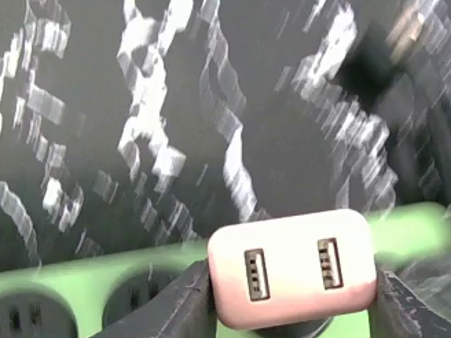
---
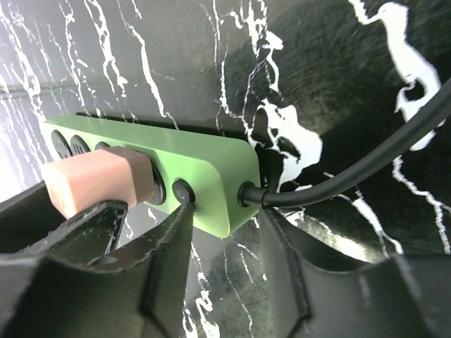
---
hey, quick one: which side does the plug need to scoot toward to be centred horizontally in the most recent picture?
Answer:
Right.
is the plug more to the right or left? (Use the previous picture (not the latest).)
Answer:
Right.
